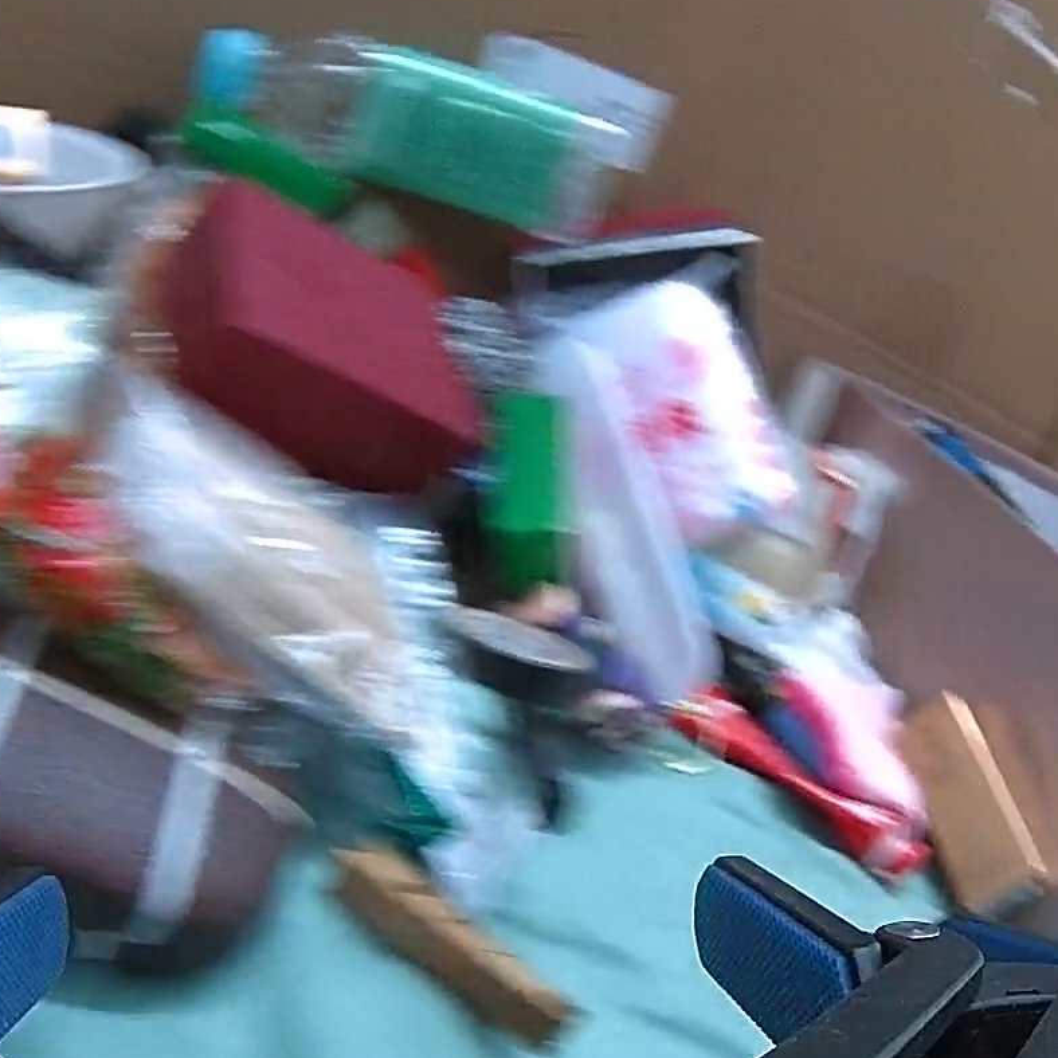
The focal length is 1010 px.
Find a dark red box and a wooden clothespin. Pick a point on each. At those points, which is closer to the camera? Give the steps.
Dark red box: at (313, 355), depth ~ 23.5 cm
Wooden clothespin: at (447, 939), depth ~ 20.0 cm
Comparison: 20.0 < 23.5
Closer: wooden clothespin
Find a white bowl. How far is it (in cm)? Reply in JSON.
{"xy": [82, 195], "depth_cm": 28.2}
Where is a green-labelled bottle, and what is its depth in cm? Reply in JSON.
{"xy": [454, 113], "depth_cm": 33.6}
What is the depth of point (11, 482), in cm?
17.6
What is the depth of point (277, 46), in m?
0.34
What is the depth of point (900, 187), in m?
0.43
